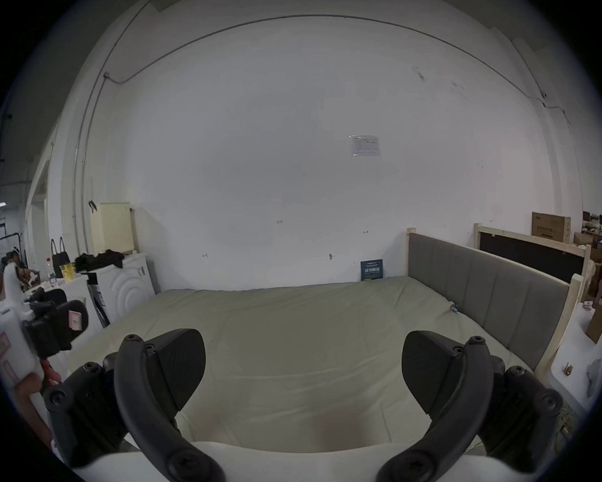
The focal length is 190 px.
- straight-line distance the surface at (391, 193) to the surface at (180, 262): 178.3 cm
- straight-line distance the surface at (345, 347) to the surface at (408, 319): 32.3 cm
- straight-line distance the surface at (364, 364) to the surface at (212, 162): 153.9 cm
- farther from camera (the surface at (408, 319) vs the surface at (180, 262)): the surface at (180, 262)
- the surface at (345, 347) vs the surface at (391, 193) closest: the surface at (345, 347)
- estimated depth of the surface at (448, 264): 74.0 cm
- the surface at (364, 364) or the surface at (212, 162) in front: the surface at (364, 364)
